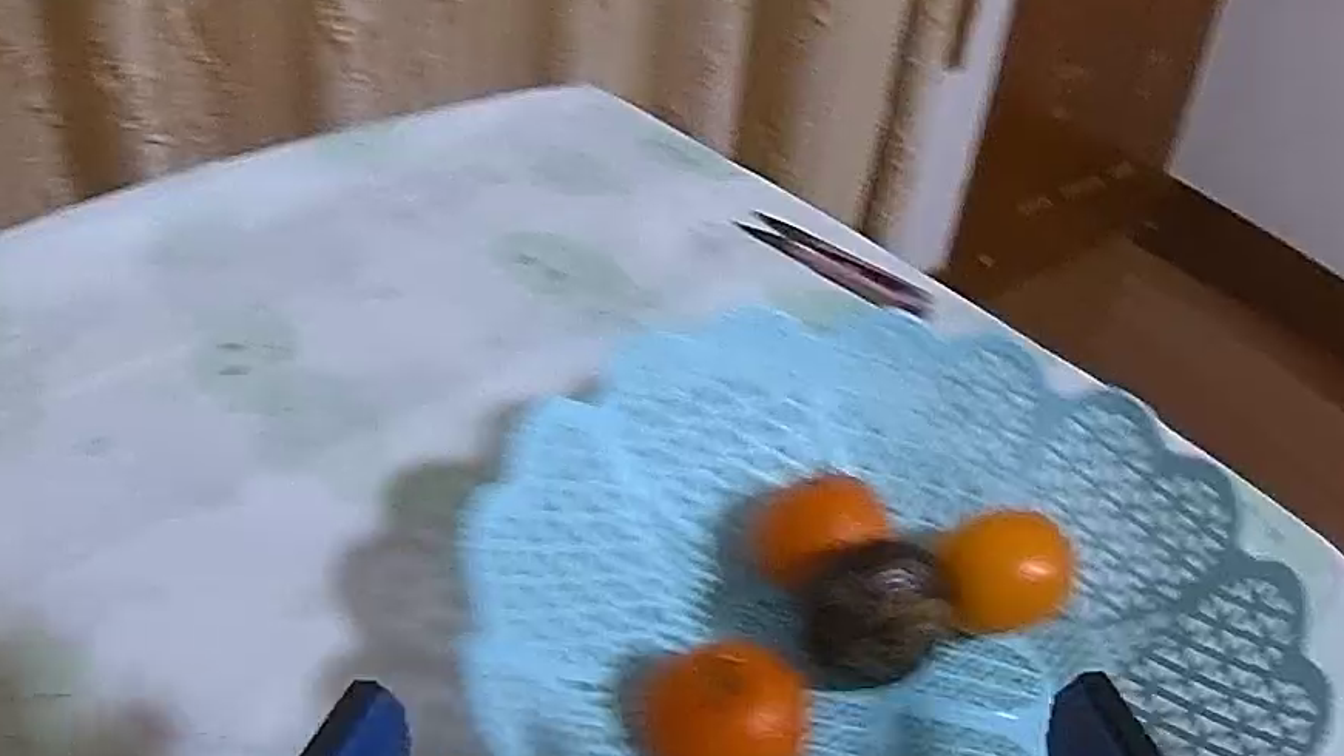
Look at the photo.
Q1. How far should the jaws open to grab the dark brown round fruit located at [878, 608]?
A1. 3.7 centimeters

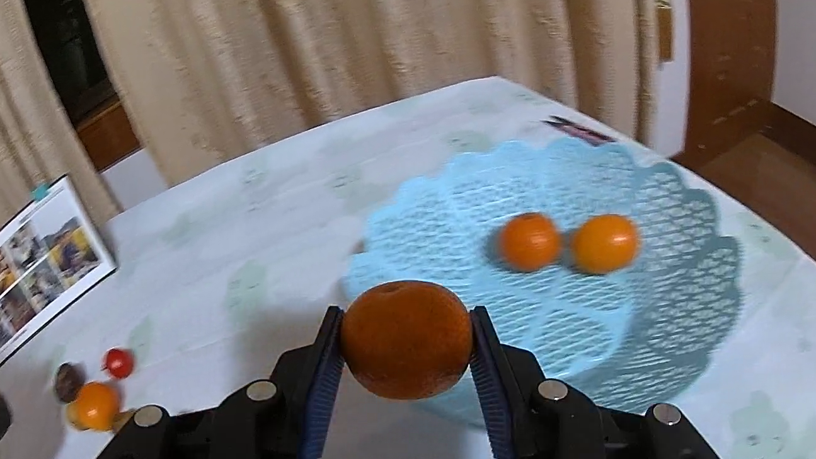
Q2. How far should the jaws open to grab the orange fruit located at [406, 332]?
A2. 3.7 centimeters

